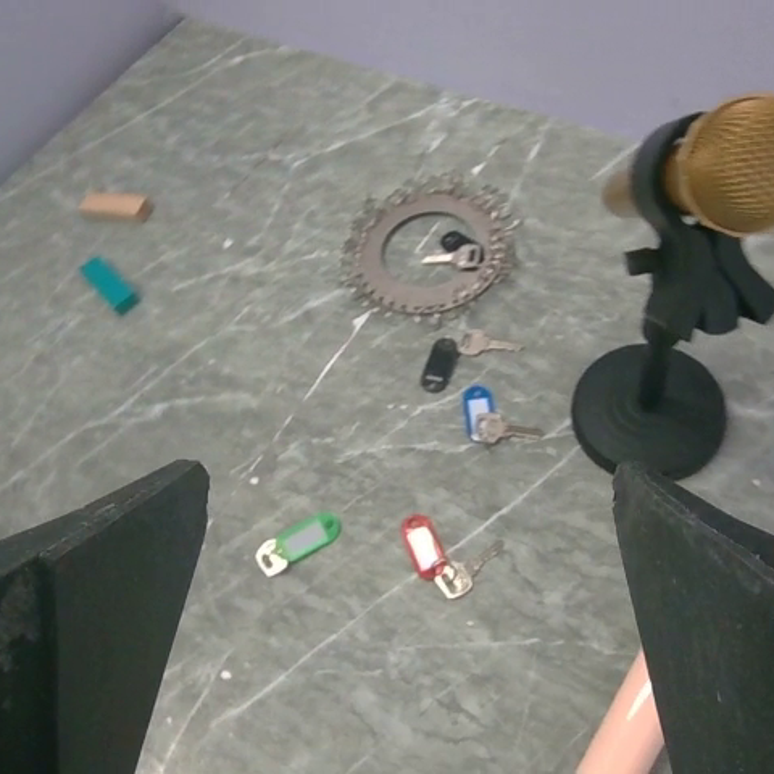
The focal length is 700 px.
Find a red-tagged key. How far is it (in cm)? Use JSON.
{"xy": [418, 531], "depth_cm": 50.3}
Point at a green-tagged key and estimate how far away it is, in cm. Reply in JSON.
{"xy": [313, 532], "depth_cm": 51.3}
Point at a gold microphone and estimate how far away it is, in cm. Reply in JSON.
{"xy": [750, 165], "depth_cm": 23.0}
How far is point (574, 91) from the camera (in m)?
0.662
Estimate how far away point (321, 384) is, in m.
0.585
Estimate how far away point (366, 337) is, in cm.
60.1
